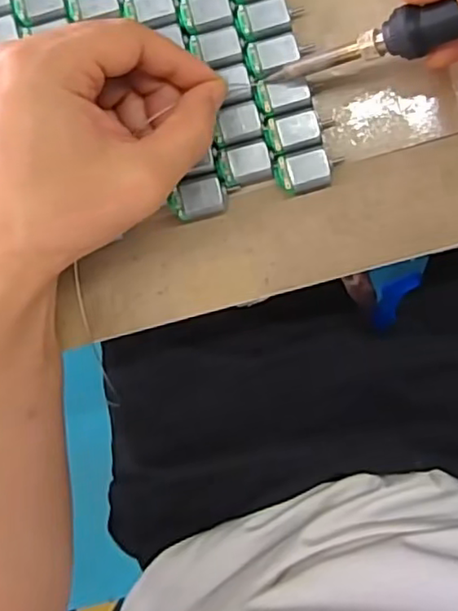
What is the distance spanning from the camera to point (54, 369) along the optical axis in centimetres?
32.9

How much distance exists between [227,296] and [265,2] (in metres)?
0.149

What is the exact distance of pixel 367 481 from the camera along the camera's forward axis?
0.436 meters

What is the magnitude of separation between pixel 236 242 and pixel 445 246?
4.15 inches

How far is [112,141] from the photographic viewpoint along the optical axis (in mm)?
249

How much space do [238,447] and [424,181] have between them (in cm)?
24.5

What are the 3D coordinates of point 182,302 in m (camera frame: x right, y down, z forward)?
(-0.022, -0.005, 0.334)

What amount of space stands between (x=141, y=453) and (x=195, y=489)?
0.046m

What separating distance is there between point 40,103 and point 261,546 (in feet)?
1.050

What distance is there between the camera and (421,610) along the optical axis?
14.30 inches

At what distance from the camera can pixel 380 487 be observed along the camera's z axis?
0.425m

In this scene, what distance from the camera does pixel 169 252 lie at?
334 millimetres

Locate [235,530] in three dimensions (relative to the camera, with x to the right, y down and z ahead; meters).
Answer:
(0.008, 0.141, 0.459)

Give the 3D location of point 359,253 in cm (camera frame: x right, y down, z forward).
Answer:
(6.6, -2.7, 31.2)

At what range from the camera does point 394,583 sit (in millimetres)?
376

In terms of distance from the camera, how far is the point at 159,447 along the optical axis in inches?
19.07

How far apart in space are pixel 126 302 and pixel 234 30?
5.85 inches

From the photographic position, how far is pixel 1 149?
0.803 ft
